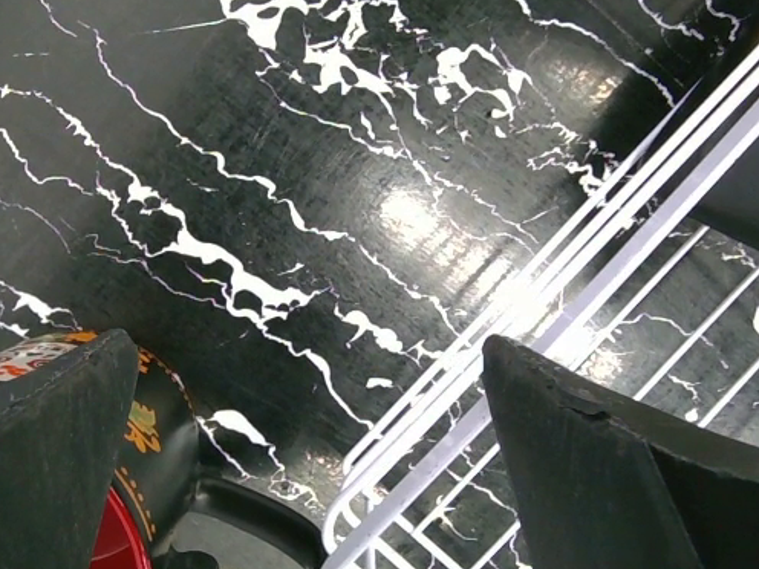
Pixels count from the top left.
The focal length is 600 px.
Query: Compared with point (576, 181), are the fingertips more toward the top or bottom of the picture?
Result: bottom
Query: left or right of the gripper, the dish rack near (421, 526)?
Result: right
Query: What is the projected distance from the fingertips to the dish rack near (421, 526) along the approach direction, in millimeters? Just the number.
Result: 5
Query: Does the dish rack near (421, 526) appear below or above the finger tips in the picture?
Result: below
